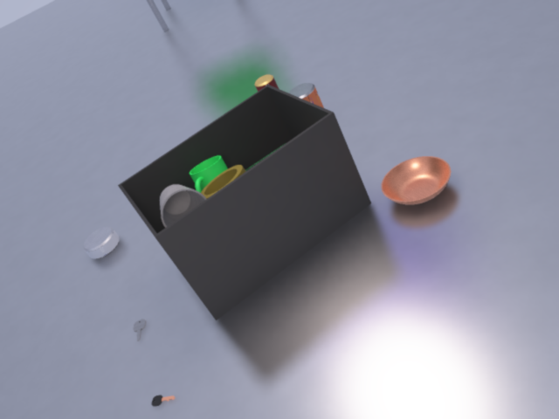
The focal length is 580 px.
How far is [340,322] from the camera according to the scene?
946mm

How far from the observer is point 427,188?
1.10 meters

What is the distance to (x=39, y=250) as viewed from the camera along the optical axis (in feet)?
5.19

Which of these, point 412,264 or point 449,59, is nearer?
point 412,264

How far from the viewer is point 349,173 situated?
1.09 m

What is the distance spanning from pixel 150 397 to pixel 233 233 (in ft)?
1.04

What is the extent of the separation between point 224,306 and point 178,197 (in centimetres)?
22.7

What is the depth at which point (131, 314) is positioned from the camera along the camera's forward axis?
119.2 centimetres

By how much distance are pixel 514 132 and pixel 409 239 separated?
1.071ft

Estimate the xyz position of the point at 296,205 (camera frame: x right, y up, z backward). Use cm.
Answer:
(3.1, 0.7, -106.1)

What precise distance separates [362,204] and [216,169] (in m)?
0.30

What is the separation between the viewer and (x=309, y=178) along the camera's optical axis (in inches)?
41.44

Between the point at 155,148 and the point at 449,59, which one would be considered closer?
the point at 449,59

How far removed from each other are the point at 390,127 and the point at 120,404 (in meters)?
0.82

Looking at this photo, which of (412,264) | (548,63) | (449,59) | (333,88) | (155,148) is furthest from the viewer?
(155,148)

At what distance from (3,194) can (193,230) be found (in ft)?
4.35

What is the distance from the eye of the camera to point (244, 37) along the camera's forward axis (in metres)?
2.23

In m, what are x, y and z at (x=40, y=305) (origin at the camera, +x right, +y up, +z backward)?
(-0.564, -0.228, -1.361)

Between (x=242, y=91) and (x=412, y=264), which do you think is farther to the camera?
(x=242, y=91)

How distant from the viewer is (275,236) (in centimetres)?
106.5

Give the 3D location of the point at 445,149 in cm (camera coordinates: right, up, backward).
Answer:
(34.1, 12.2, -118.0)

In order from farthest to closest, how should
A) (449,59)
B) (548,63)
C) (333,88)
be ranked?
(333,88) → (449,59) → (548,63)

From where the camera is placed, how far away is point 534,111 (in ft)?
3.79
